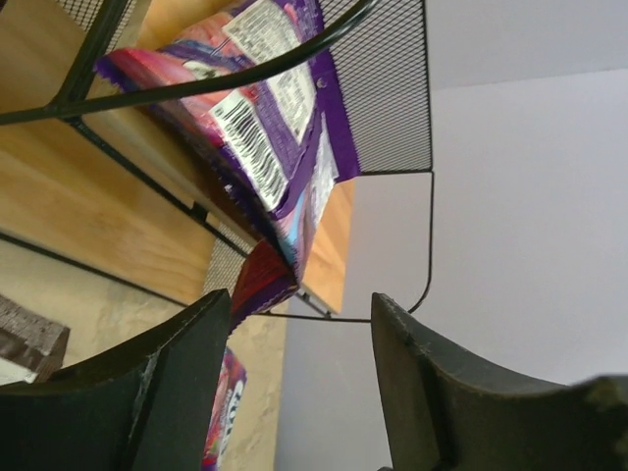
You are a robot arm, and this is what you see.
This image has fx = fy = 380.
- Roughly how far is point (426,440) from point (115,19) in the actual scene?
- Around 14.7 cm
- Guess how far point (493,45) is from the lens.
- Around 59.8 cm
- How much distance lies between point (466,376) and point (493,45), point to point?
- Around 66.8 cm
- Point (115,19): less than 9 cm from camera? True or false?
- False
- I need the actual distance from point (417,357) to point (533,326), not the on-screen one.
- Around 61.2 cm
- Which would the camera see as farther away: point (417,357) or point (459,184)?
- Point (459,184)
- Distance of point (426,440) from the lens?
- Around 7.6 cm
